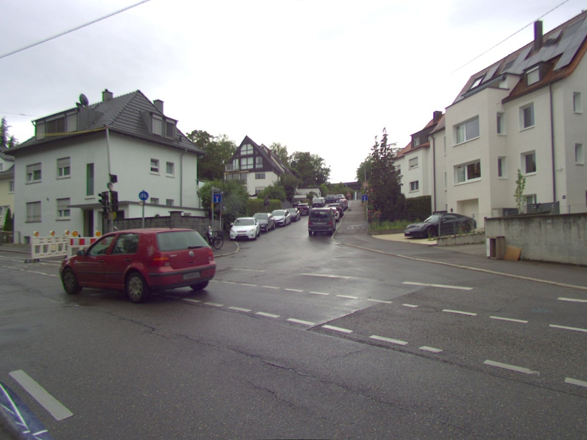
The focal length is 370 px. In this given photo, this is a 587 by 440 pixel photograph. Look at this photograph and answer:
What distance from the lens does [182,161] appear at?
30.2 meters

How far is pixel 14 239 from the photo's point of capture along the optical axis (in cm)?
3051

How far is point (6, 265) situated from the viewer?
49.8 feet

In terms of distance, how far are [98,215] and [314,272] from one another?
724 inches

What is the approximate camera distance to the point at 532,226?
12.0 m

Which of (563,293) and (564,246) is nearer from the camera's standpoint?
(563,293)

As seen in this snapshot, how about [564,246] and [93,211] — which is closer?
[564,246]

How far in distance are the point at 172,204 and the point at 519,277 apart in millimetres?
25512

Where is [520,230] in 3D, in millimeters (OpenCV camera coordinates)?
(7839, 365, 12486)

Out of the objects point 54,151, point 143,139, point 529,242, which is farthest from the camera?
point 54,151

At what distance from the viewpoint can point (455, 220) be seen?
1784cm

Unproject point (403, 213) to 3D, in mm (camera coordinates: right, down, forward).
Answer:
(9554, -545, 31641)

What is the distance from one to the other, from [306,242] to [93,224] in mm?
13737

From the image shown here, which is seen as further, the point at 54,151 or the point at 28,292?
the point at 54,151

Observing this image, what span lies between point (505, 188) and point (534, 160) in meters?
5.08

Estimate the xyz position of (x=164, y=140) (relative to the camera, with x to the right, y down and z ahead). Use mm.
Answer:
(-9895, -5941, 28382)

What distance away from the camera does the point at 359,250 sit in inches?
702

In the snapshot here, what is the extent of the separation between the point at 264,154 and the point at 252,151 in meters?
8.83

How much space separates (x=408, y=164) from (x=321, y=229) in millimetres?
23983

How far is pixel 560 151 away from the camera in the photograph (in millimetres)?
21210

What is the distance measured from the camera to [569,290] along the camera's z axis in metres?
7.10

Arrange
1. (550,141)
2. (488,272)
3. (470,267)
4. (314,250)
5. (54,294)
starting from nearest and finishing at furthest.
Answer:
(54,294), (488,272), (470,267), (314,250), (550,141)

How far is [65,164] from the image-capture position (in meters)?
27.2
